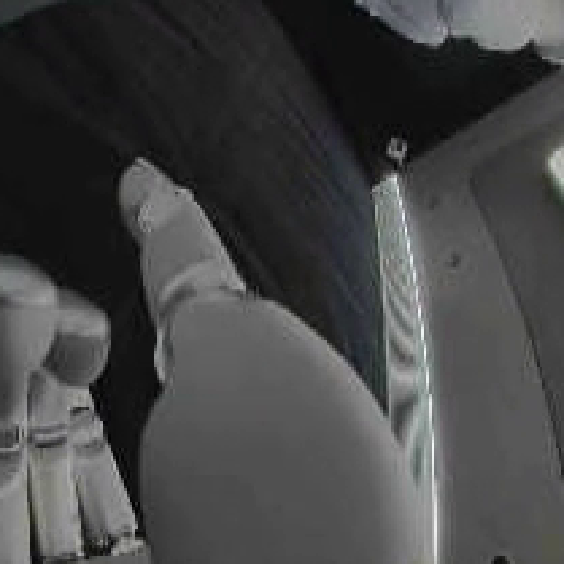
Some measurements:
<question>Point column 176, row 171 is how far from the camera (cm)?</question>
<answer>97.8 centimetres</answer>
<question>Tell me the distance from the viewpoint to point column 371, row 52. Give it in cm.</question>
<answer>300.2 centimetres</answer>
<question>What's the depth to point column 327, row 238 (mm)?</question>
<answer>1836 millimetres</answer>
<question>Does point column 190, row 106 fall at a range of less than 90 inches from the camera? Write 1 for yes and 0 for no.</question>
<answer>1</answer>
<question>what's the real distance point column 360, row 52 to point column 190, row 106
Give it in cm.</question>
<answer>234.5 centimetres</answer>
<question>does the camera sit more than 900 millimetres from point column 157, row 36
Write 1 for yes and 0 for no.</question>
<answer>1</answer>
